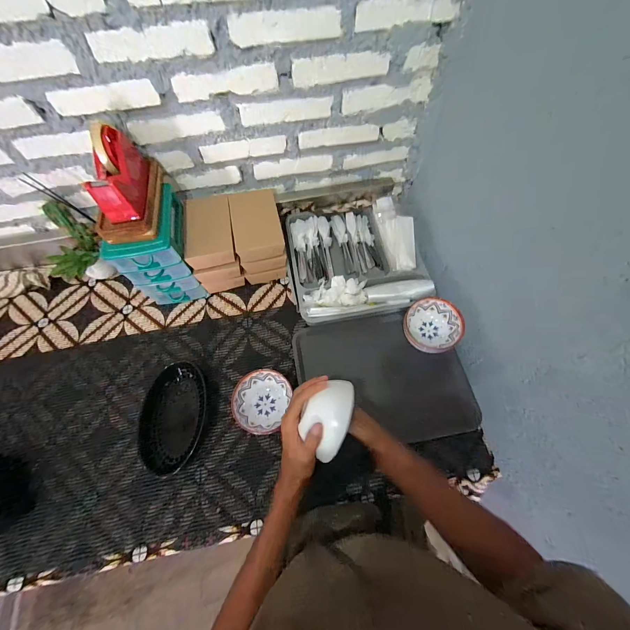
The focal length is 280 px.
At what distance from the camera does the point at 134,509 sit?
529 mm

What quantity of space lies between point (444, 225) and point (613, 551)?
69.0 centimetres

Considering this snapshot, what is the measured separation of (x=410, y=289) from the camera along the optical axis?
0.627 meters

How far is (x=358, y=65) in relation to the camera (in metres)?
0.530

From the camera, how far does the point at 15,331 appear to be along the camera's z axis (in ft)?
2.260

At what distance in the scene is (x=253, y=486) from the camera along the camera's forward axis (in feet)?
1.780

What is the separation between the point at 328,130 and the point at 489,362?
64.2 cm

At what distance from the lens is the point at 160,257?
1.887 feet

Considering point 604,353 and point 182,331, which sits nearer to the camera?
point 604,353

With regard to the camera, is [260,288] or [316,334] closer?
[316,334]

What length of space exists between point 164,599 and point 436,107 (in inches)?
73.15

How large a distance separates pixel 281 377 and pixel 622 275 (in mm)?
537

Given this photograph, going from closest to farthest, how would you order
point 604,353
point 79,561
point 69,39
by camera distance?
point 604,353 < point 69,39 < point 79,561

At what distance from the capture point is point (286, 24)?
1.527 ft

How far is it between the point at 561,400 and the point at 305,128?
731mm

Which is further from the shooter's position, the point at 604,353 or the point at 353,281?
the point at 353,281

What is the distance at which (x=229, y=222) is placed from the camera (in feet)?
2.113

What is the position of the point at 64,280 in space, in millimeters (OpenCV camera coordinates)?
(-682, -94, 752)

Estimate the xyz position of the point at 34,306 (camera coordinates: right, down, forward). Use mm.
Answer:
(-743, -22, 731)

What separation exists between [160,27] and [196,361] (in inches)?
23.77

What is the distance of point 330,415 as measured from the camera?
1.237ft

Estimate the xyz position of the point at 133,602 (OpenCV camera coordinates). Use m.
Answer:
(-0.701, 1.112, 1.070)

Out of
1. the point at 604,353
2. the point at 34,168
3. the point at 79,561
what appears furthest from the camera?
the point at 34,168
